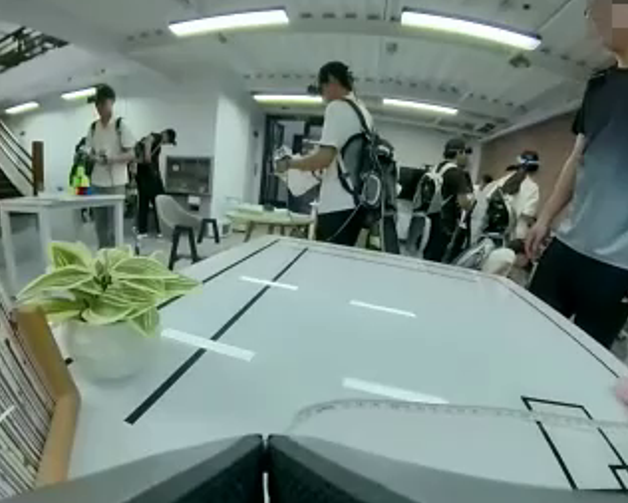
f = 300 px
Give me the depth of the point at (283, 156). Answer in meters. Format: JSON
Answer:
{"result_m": 1.681}
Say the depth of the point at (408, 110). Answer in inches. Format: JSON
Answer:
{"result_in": 206.3}
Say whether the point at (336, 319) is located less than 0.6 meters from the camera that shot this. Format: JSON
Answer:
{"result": true}
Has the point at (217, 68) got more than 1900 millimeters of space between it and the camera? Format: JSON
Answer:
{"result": true}
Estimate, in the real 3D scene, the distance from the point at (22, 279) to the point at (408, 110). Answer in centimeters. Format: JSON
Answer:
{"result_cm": 609.0}
